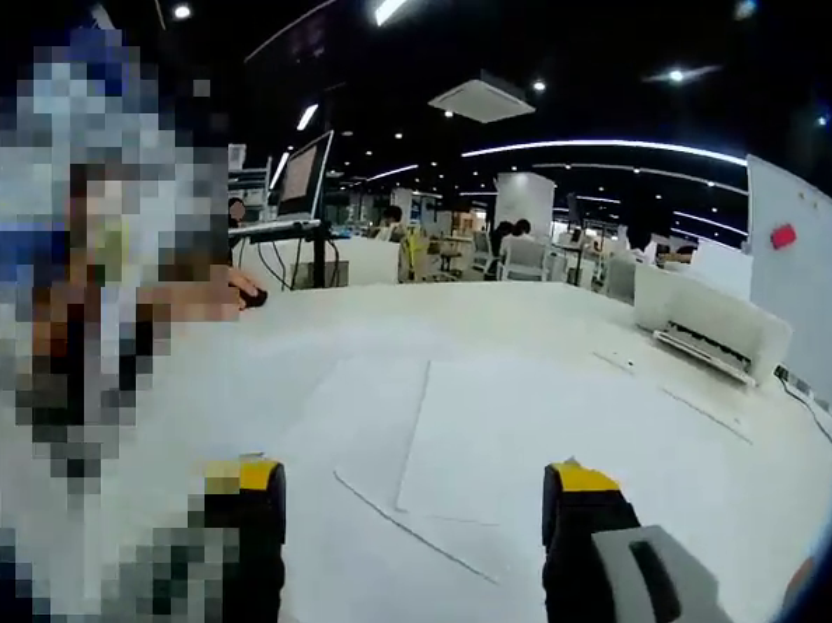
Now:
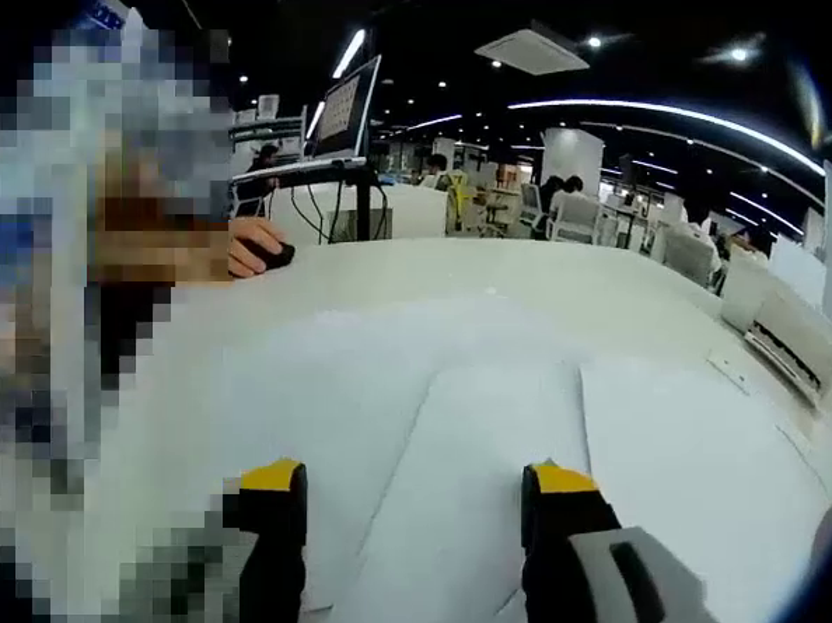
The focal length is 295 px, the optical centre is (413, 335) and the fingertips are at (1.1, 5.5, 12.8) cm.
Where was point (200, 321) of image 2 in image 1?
[199, 348]
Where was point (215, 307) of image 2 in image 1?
[211, 336]
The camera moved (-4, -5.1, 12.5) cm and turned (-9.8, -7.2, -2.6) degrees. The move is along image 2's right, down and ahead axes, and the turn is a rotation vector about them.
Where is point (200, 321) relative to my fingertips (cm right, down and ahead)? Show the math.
Same point in image 1: (199, 348)
Lens distortion: too large to triangulate
Depth ≈ 23.1 cm
Right of the camera ≈ -20.6 cm
Down from the camera ≈ -1.4 cm
Offset = (right, down, depth) − fingertips = (-20.6, -1.4, 23.1) − (1.1, 5.5, 12.8) = (-21.7, -6.9, 10.3) cm
Between the fingers? no
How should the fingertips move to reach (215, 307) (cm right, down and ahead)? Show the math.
Same point in image 1: (211, 336)
Lens distortion: too large to triangulate
Depth ≈ 25.5 cm
Right of the camera ≈ -20.7 cm
Down from the camera ≈ -2.9 cm
Offset = (right, down, depth) − fingertips = (-20.7, -2.9, 25.5) − (1.1, 5.5, 12.8) = (-21.8, -8.4, 12.7) cm
Between the fingers? no
